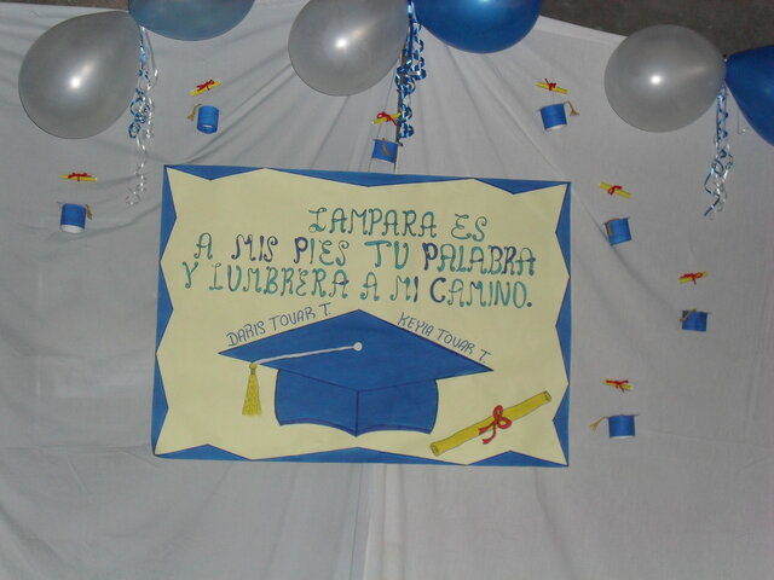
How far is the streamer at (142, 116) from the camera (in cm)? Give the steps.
Edges: (147, 32), (132, 204)
Real span ≈ 29.8 cm
Apparent span = sqrt((147 - 132)^2 + (204 - 32)^2) = 173 px
Focal length ≈ 1090 px
Distance = focal length * real span / apparent span = 1090 * 29.8 / 173 = 187.8 cm
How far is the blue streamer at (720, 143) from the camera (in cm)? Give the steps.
Edges: (725, 85), (706, 216)
Real span ≈ 23.8 cm
Apparent span = sqrt((725 - 706)^2 + (216 - 85)^2) = 132 px
Distance = focal length * real span / apparent span = 1090 * 23.8 / 132 = 196.5 cm
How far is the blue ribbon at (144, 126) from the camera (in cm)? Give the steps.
Edges: (147, 32), (131, 205)
Real span ≈ 29.9 cm
Apparent span = sqrt((147 - 131)^2 + (205 - 32)^2) = 174 px
Distance = focal length * real span / apparent span = 1090 * 29.9 / 174 = 187.3 cm
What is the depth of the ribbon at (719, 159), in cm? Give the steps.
Edges: (727, 87), (708, 216)
Real span ≈ 23.4 cm
Apparent span = sqrt((727 - 708)^2 + (216 - 87)^2) = 130 px
Distance = focal length * real span / apparent span = 1090 * 23.4 / 130 = 196.2 cm
